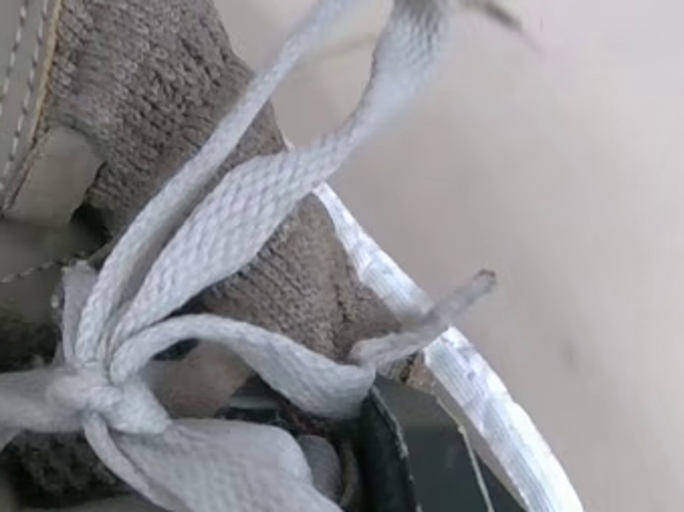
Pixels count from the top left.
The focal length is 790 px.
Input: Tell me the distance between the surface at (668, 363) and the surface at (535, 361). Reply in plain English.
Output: A string stretched from the surface at (668, 363) to the surface at (535, 361) would measure 1 inch.
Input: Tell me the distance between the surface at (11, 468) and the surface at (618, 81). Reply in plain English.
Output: A string stretched from the surface at (11, 468) to the surface at (618, 81) would measure 6 inches.
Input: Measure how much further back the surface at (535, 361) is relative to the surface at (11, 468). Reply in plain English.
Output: The front-to-back separation from the surface at (11, 468) back to the surface at (535, 361) is 3 inches.
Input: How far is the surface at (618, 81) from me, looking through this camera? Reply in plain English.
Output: The scene depth at the surface at (618, 81) is 8 inches.
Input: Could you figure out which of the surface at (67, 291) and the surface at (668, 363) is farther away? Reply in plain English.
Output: Given the surface at (67, 291) and the surface at (668, 363), the farther one from the lens is the surface at (668, 363).
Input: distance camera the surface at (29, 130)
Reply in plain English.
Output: The photo places the surface at (29, 130) at a depth of 3 inches.
